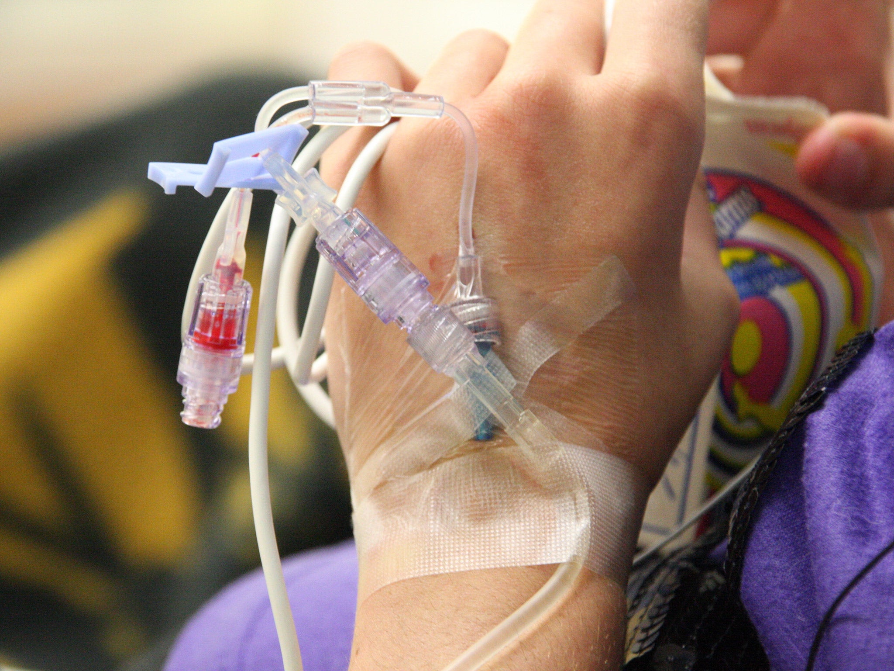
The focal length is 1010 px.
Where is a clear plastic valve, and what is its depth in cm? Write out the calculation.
Position in the image: (366, 103)
Edges: (307, 101), (443, 106)
Apparent size = sqrt((443 - 307)^2 + (106 - 101)^2) = 136 px
Real size: about 3.0 cm
Depth = focal length * real size / apparent size = 1010 * 3.0 / 136 = 22.3 cm
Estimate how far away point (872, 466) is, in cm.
20.1
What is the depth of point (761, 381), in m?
0.320
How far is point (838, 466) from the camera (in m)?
0.203
